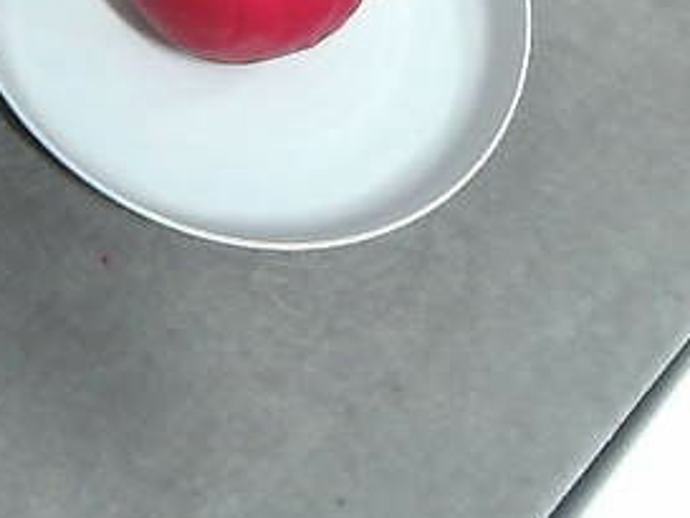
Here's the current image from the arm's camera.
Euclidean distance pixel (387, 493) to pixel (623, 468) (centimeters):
8
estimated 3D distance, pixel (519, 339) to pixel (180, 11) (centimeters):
15
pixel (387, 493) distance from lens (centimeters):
34
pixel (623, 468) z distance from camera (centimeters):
37
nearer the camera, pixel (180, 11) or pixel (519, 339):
pixel (180, 11)
